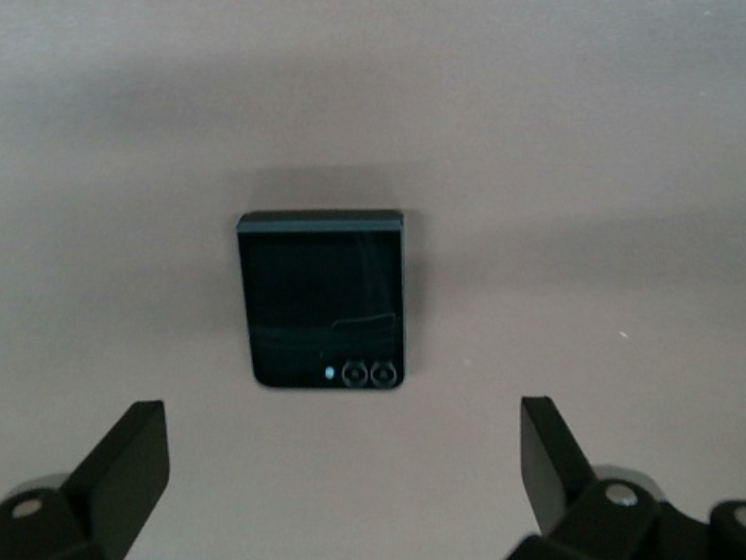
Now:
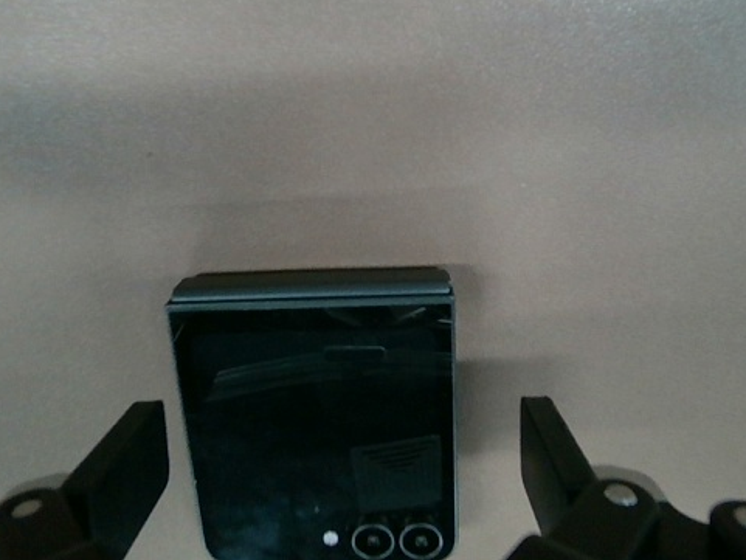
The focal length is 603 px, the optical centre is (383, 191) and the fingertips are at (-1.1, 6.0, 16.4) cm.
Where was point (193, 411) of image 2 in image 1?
[250, 292]
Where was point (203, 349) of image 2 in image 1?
[257, 255]
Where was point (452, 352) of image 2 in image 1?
[401, 259]
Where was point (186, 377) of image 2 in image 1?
[246, 271]
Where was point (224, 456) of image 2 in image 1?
[267, 319]
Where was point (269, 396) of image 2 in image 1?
[294, 283]
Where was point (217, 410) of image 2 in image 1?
[264, 290]
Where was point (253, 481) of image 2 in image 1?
[284, 335]
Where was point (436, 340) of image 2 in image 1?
[392, 252]
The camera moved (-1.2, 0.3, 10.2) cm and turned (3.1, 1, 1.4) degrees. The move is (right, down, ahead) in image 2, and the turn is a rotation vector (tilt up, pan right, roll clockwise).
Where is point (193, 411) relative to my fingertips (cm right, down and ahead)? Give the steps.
In image 1: (250, 292)
Lens distortion: small
With the camera's turn undone = (250, 292) rotated by (-3.1, -1, -1.4) degrees = (240, 330)
Parallax in y = 330 − 411 = -81 px
Pixels from centre = 330 − 191 = 139 px
Depth = (focal length × move down − pixels from centre × move ahead) / parallax = (603 × 0.3 − 139 × 10.2) / (-81) = (180.9 − 1417.8) / (-81) = -1236.9 / (-81) = 15.3 cm
Right of the camera = (x − centre x) × depth / focal length = (193 − 383) × 15.3 / 603 = -4.8 cm
Down from the camera = (y − centre y) × depth / focal length = (411 − 191) × 15.3 / 603 = 5.6 cm
From the fingertips = (right, down, depth) − fingertips = (-4.8, 5.6, 15.3) − (-1.1, 6.0, 16.4) = (-3.7, -0.4, -1.1) cm
Would closing now pinch that exact spot? maybe
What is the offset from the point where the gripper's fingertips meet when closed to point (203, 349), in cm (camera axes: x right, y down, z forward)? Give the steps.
In image 1: (257, 255)
Lens distortion: small
With the camera's turn undone = (257, 255) rotated by (-3.1, -1, -1.4) degrees = (247, 292)
Parallax in y = 292 − 349 = -57 px
Pixels from centre = 292 − 191 = 101 px
Depth = (focal length × move down − pixels from centre × move ahead) / parallax = (603 × 0.3 − 101 × 10.2) / (-57) = (180.9 − 1030.2) / (-57) = -849.3 / (-57) = 14.9 cm
Right of the camera = (x − centre x) × depth / focal length = (203 − 383) × 14.9 / 603 = -4.4 cm
Down from the camera = (y − centre y) × depth / focal length = (349 − 191) × 14.9 / 603 = 3.9 cm
From the fingertips = (right, down, depth) − fingertips = (-4.4, 3.9, 14.9) − (-1.1, 6.0, 16.4) = (-3.3, -2.1, -1.5) cm
Would closing now pinch that exact spot? no
